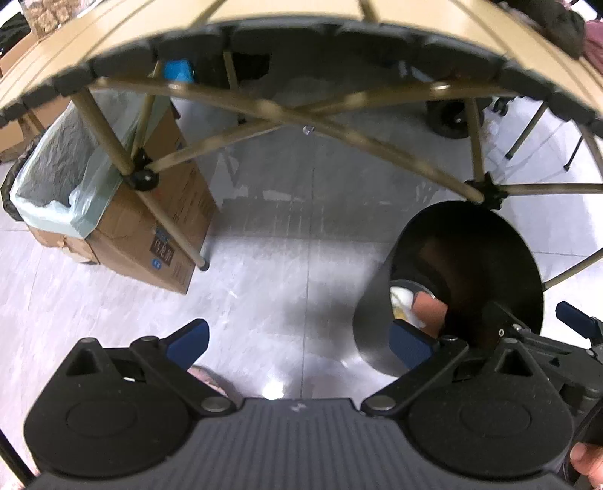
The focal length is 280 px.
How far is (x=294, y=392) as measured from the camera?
1.548 feet

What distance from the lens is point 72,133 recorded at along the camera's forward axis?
0.34 metres

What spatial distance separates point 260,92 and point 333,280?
0.63 m

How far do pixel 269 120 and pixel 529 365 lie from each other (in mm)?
228

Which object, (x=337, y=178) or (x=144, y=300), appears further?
(x=337, y=178)

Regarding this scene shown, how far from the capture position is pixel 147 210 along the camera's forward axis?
0.36 m

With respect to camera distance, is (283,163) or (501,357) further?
(283,163)

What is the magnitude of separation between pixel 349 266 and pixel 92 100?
1.674 feet

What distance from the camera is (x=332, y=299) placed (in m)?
0.54

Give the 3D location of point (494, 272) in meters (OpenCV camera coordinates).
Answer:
(0.281, 0.029, 0.334)

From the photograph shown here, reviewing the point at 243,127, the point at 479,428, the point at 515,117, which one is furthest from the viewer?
the point at 515,117

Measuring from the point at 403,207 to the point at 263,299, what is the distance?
37.5 cm

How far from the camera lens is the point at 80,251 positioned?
0.30 m

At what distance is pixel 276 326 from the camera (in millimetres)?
520

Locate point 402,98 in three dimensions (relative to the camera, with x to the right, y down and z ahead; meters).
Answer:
(0.076, -0.112, 0.174)

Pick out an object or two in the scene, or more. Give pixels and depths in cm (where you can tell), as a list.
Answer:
- plastic liner (56,180)
- bin (490,245): 32.2 cm

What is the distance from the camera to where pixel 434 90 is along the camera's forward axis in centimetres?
16.0

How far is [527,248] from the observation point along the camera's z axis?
269mm
